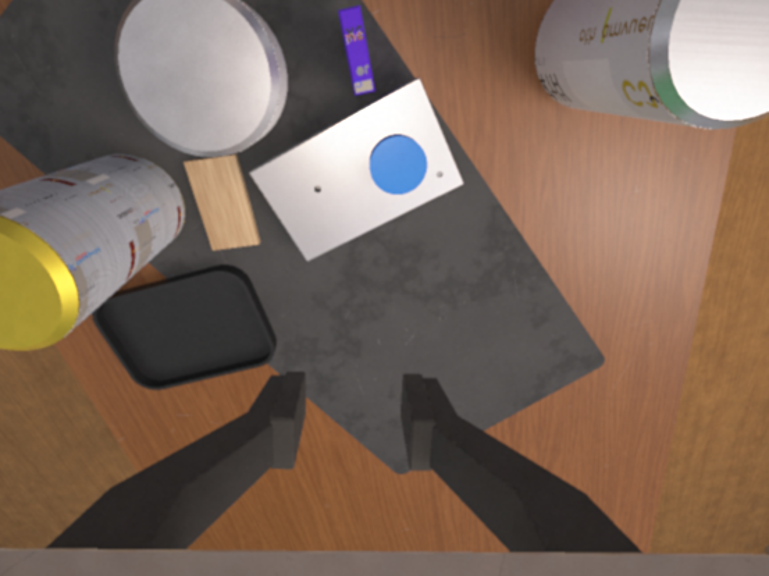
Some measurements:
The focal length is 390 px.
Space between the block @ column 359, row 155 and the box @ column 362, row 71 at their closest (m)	0.008m
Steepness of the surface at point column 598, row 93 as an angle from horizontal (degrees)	90 degrees
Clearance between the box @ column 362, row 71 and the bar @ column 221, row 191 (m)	0.086m
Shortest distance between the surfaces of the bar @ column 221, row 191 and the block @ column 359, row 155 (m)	0.011m
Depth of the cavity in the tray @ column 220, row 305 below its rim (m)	0.008m
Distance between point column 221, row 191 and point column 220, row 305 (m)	0.091m
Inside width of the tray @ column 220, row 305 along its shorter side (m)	0.083m
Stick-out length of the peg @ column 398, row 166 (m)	0.012m
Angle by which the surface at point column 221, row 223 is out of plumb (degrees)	90 degrees
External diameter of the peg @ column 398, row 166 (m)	0.034m
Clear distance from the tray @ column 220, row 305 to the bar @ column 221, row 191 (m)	0.014m
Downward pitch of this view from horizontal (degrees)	61 degrees
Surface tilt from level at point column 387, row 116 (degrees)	0 degrees
